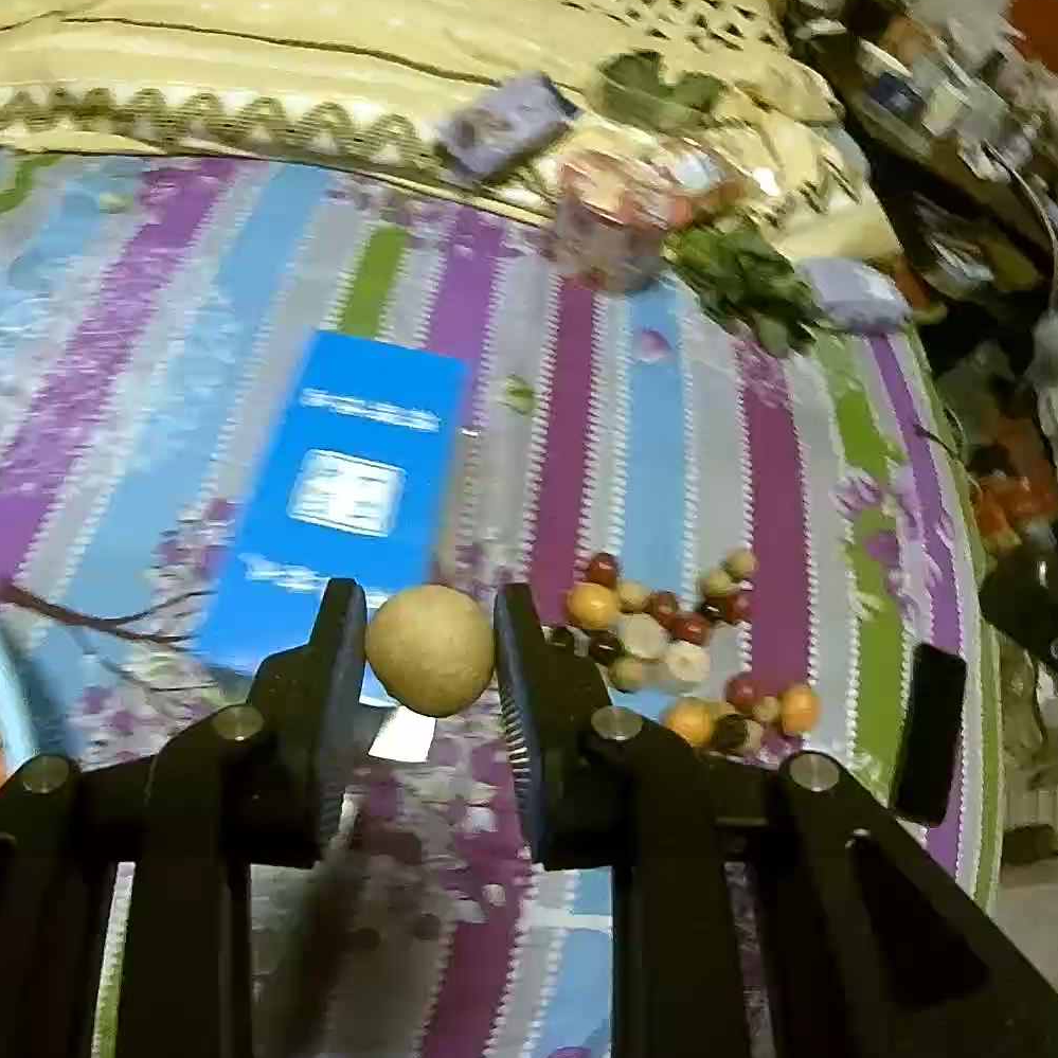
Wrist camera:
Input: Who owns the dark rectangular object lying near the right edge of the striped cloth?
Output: I can't tell from the picture.
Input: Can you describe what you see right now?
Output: My gripper is holding a round tan object above a colourful striped cloth, with a flat blue item, a cluster of small bead-like balls and a dark rectangular object lying on it, and a cream patterned cloth and clutter farther back.
Input: Ignore everything else; how wide is the tan round fruit located at (429, 647)? [cm]
Output: 2.3
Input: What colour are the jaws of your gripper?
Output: Mostly black.
